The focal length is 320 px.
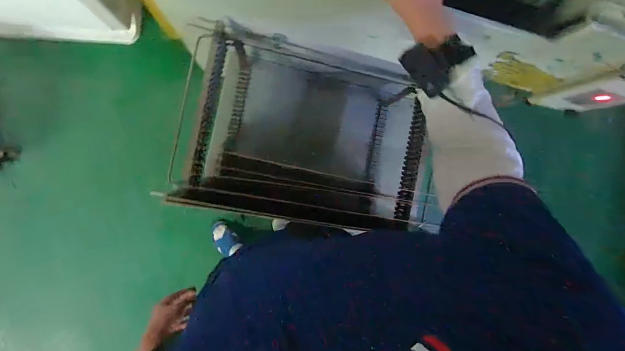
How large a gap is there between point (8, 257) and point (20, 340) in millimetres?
347

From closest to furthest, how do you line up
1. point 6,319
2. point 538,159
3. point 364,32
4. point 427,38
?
point 427,38 < point 364,32 < point 538,159 < point 6,319

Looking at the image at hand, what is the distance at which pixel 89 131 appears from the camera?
1.541 meters

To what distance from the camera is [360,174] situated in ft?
3.430

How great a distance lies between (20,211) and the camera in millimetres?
1448

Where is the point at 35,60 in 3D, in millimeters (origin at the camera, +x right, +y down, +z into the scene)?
(-1212, -505, 1465)

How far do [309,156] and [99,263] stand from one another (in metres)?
1.195

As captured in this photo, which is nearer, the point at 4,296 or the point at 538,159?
the point at 538,159

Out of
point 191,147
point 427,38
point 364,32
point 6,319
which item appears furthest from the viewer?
point 6,319

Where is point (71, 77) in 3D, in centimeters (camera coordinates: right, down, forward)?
(-107.3, -43.8, 148.8)

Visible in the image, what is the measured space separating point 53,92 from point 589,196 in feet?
6.621

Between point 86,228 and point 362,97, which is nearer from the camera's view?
point 362,97

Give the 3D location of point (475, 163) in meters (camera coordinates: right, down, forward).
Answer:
(0.218, -0.016, 0.423)

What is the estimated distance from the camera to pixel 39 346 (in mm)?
1428

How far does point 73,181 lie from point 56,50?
1.881 feet

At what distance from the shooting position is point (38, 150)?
1491 mm

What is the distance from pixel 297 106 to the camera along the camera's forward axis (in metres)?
1.029

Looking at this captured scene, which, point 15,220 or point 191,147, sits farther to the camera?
point 15,220

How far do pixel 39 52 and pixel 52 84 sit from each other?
0.443ft

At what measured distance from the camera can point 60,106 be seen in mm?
1526

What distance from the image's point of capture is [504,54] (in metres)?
0.647

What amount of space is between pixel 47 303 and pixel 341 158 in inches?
57.33

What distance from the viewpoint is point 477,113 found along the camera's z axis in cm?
40.9
